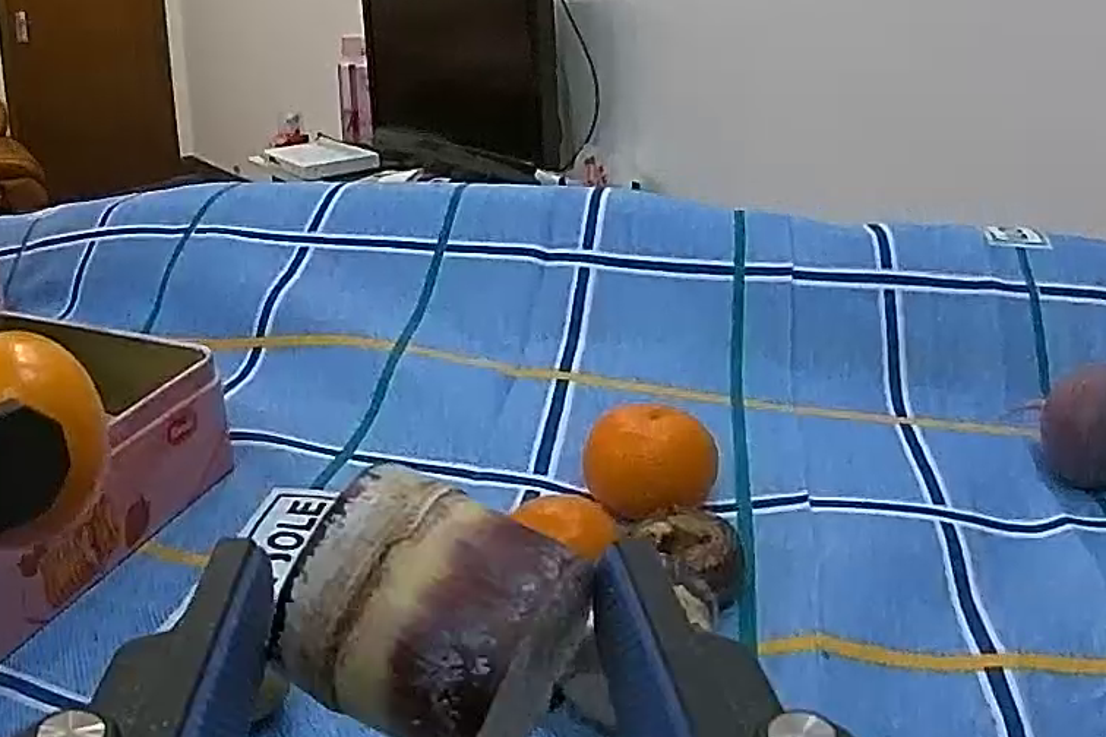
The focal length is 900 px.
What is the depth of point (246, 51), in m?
3.558
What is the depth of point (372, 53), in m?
2.352
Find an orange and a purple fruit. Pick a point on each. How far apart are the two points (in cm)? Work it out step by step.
Orange: at (648, 459), depth: about 29.2 cm
Purple fruit: at (1095, 414), depth: about 26.9 cm
Gap in the image plane: about 17.8 cm
Depth gap = 29.2 - 26.9 = 2.3 cm
Straight-line distance = sqrt(gap in the image plane^2 + depth gap^2) = sqrt(17.8^2 + 2.3^2) = 17.9 cm
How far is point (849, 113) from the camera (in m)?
1.350
